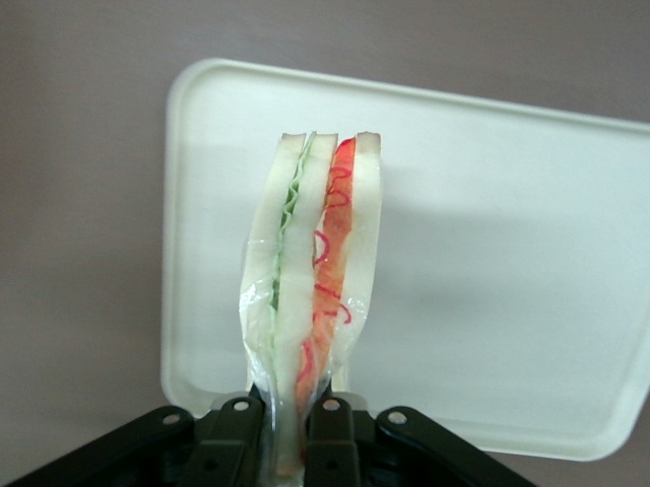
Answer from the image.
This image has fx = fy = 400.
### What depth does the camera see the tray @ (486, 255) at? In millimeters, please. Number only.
288

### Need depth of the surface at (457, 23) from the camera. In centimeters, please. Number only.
24.7

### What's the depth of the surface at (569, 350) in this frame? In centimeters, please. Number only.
31.0

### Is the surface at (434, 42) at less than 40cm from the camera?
Yes.

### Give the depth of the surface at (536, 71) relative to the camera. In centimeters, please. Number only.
25.5

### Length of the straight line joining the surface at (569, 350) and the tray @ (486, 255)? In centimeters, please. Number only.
10.9

